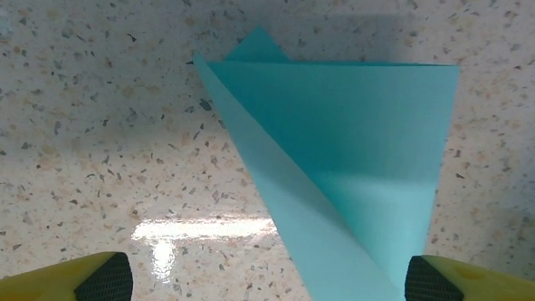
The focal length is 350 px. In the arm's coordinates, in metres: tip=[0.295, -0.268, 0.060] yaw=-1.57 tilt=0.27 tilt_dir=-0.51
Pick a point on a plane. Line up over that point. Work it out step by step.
Plane: pixel (354, 159)
Spot straight below the gripper: (251, 196)
Error right in the image ≈ 0.034 m
Error up in the image ≈ 0.020 m
Image right, in the arm's axes = (cos(yaw), sin(yaw)) = (cos(-1.57), sin(-1.57)) = (0.001, -1.000)
Image up, in the arm's axes = (-sin(yaw), cos(yaw)) = (1.000, 0.001)
Move = error right × image right + error up × image up = 0.034 × (0.001, -1.000) + 0.020 × (1.000, 0.001) = (0.020, -0.034) m
Target = tip + move = (0.295, -0.268) + (0.020, -0.034) = (0.315, -0.302) m
Distance to move = √(0.020² + (-0.034)²) = 0.039 m
Lined up before the move (within 0.02 m)? 0.039 ≥ 0.02, so no
